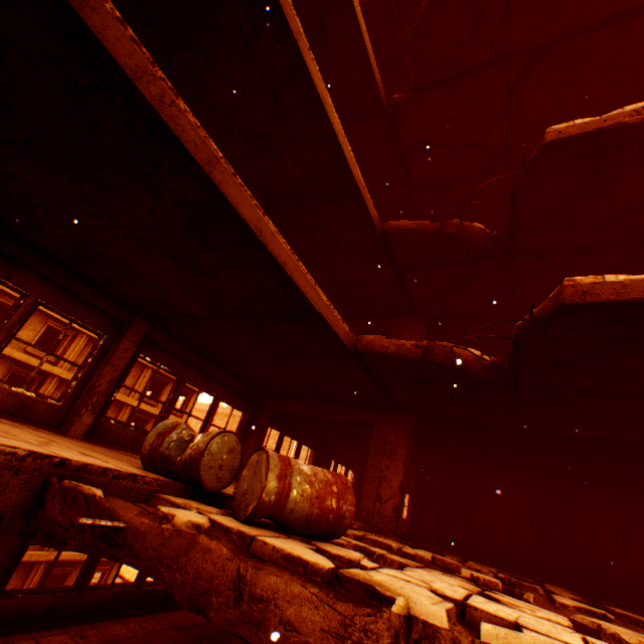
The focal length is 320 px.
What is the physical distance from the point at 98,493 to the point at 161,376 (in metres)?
25.9

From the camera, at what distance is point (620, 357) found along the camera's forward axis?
13.6ft

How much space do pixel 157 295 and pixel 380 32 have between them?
9259 mm

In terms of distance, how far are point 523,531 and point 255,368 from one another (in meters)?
9.64

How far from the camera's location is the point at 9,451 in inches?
75.4

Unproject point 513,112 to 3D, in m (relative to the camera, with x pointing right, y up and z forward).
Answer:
(4.33, 4.74, 7.27)

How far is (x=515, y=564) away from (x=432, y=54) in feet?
44.5

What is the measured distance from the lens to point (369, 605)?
1.56 metres

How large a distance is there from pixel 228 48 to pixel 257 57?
448 millimetres

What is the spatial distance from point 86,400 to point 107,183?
4581 millimetres

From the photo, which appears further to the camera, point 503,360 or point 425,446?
point 425,446

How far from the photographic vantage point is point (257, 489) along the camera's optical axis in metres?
2.43

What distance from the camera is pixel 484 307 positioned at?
8.69 metres

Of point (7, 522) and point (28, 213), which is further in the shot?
point (7, 522)

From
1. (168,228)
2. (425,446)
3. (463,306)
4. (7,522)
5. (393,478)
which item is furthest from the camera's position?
(425,446)

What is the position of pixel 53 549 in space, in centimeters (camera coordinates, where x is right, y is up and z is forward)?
(-1580, -1343, 1897)

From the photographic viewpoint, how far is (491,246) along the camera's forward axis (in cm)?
688

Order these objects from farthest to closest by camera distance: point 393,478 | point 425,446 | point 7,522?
point 425,446, point 393,478, point 7,522

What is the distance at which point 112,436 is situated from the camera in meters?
6.87

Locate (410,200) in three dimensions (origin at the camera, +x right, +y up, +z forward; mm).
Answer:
(2704, 3724, 9891)

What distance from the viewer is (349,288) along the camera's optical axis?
9.45m

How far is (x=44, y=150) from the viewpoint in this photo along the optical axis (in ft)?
11.5

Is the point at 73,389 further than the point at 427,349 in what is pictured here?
Yes
